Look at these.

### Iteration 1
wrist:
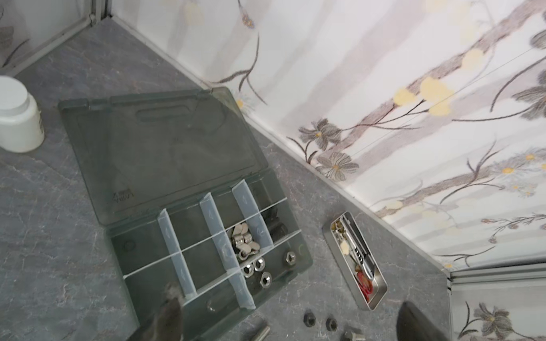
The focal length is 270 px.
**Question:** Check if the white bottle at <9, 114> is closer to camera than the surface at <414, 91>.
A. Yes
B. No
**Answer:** A. Yes


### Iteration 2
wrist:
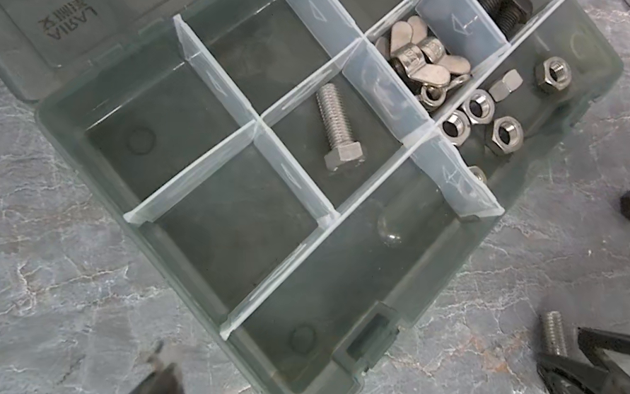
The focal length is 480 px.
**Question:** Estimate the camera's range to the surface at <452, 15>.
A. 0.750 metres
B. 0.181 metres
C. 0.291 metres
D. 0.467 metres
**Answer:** C. 0.291 metres


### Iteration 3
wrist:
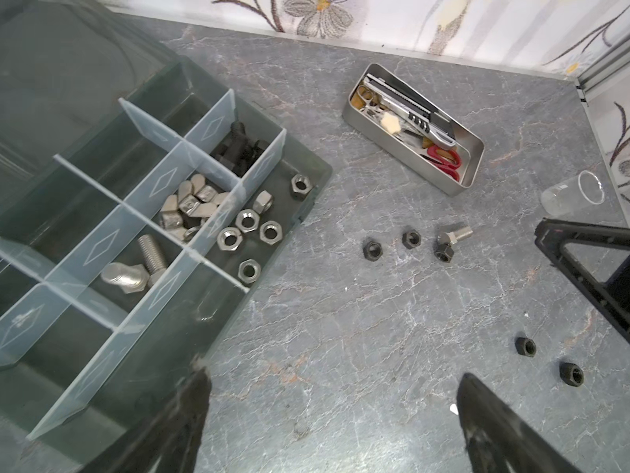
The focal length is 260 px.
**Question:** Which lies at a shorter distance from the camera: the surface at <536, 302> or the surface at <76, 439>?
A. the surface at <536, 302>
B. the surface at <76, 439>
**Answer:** B. the surface at <76, 439>

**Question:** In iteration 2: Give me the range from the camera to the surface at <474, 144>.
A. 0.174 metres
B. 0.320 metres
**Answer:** B. 0.320 metres

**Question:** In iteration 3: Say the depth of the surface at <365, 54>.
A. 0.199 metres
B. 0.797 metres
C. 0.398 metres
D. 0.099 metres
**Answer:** C. 0.398 metres

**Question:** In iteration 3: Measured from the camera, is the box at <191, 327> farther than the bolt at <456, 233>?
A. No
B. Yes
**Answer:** A. No

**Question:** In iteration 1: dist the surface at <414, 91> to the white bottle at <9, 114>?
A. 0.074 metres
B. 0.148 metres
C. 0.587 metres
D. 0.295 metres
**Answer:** C. 0.587 metres

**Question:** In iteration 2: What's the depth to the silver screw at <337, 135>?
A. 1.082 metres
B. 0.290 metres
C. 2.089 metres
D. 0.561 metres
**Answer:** B. 0.290 metres

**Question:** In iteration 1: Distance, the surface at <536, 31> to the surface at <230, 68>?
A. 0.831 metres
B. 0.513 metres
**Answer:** B. 0.513 metres

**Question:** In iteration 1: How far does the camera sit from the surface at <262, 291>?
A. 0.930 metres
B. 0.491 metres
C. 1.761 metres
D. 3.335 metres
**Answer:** B. 0.491 metres

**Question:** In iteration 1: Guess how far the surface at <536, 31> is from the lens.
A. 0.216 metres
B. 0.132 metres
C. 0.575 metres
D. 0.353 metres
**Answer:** D. 0.353 metres

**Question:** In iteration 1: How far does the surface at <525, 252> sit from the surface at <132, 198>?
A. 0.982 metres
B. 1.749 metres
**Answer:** A. 0.982 metres

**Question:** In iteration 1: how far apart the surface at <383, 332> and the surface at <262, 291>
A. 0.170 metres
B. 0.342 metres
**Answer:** B. 0.342 metres

